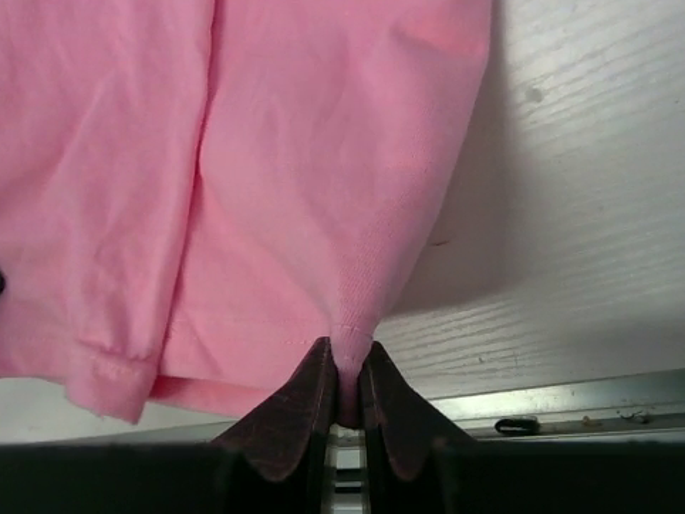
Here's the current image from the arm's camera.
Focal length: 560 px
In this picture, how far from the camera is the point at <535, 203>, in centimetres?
The point at <535, 203> sits about 17.8 centimetres away.
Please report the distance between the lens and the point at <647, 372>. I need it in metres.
It's 0.169 metres away.
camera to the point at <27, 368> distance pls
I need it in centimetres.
Looks like 20.5 centimetres.
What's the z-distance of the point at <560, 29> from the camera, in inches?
Depth: 6.5 inches.
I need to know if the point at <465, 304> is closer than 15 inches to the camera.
Yes.
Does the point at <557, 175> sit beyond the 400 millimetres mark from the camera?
No.
